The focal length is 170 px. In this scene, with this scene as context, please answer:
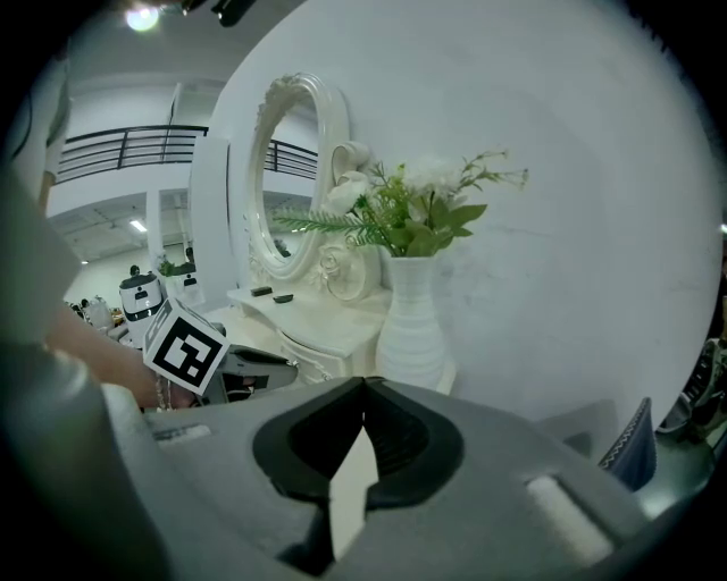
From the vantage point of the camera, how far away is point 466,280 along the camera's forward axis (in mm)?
242

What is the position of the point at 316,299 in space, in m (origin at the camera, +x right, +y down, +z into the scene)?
(-0.125, 0.019, 0.430)

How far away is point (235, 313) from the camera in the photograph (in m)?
0.640

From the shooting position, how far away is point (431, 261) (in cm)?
18.2

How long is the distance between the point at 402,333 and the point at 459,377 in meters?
0.185

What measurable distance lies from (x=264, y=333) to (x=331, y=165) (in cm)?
48.3

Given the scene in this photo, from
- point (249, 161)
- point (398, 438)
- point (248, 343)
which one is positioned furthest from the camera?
point (249, 161)

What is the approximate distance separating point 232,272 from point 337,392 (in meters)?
1.359

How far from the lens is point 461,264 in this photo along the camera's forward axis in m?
0.242

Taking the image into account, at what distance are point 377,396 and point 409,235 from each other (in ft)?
0.482

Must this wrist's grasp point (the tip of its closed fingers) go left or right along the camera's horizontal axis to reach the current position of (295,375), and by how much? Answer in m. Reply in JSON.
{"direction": "left", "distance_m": 0.098}

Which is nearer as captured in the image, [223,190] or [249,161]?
[249,161]

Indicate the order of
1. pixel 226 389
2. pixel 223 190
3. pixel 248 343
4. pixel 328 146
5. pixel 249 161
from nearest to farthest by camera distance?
pixel 226 389 < pixel 328 146 < pixel 248 343 < pixel 249 161 < pixel 223 190

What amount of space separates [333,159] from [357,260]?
0.205 metres

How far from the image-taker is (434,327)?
0.661ft

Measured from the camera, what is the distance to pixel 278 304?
42.5cm

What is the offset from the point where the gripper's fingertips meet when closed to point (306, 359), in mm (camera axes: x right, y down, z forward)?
(-82, 49, 135)

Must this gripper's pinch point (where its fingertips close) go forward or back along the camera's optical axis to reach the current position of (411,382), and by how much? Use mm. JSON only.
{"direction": "forward", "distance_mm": 87}

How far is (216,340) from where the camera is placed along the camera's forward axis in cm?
13.6

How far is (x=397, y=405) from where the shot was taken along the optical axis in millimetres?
71

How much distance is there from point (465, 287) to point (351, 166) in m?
0.300

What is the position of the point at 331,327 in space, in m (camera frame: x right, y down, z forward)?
(-0.057, 0.061, 0.282)

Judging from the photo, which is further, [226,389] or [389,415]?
[226,389]

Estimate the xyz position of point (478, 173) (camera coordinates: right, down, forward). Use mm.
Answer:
(127, -132, 148)

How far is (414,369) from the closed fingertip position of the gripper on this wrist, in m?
0.115

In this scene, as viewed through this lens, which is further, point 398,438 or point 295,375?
point 295,375

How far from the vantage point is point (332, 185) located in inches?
11.99
